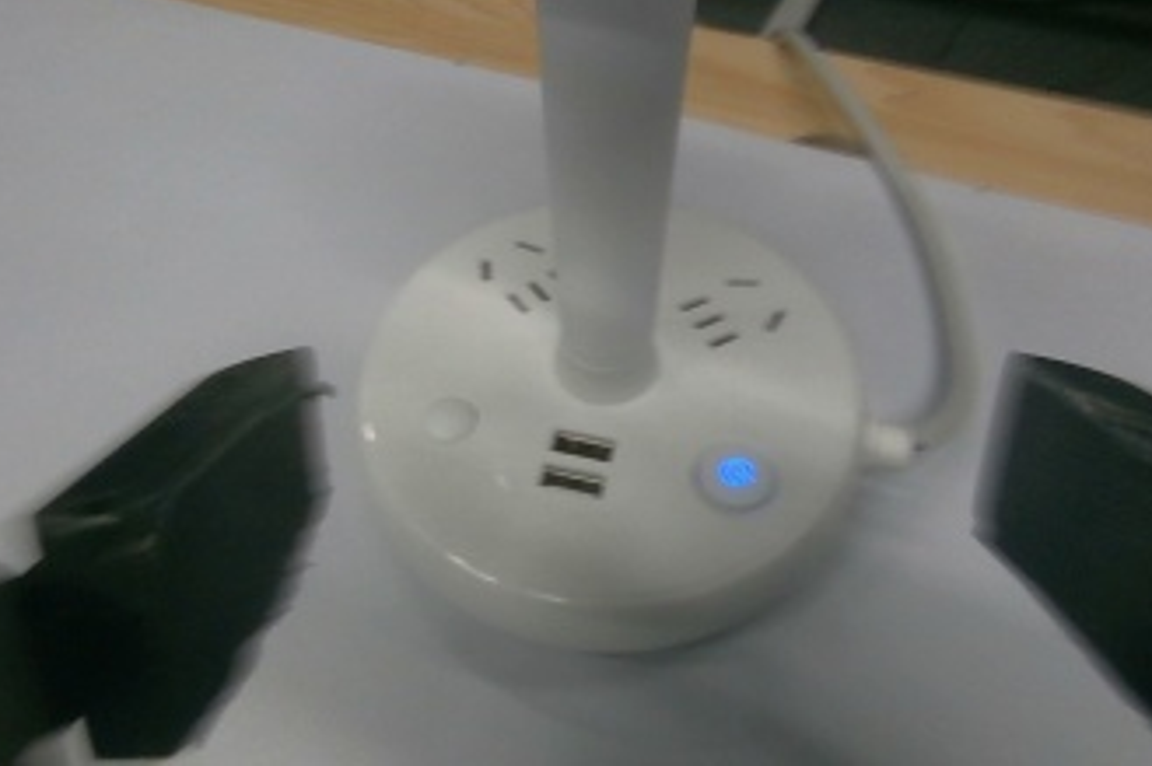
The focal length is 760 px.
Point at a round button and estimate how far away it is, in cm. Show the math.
Location: (737, 477)
Edges: (698, 479), (775, 479)
Size in the image = 775 - 698 = 77 px
Actual size ~ 1.6 cm
Distance = focal length * actual size / size in the image = 760 * 1.6 / 77 = 15.8 cm
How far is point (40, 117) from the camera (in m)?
0.292
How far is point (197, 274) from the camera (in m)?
0.238
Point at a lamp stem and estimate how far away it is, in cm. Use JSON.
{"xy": [618, 5], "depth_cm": 10.3}
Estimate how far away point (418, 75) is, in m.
0.304
